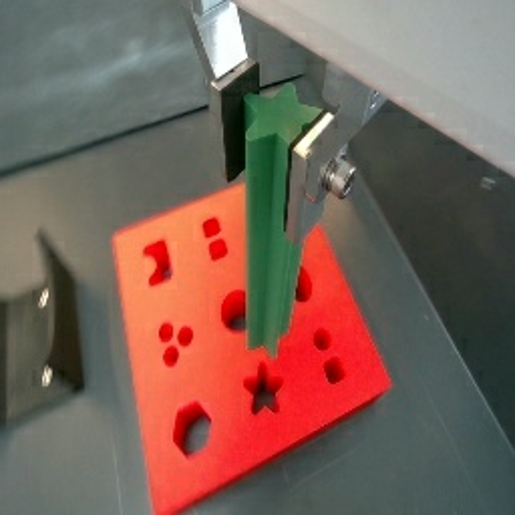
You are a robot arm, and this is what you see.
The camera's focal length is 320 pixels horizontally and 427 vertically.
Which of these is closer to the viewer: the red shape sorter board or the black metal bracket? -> The red shape sorter board.
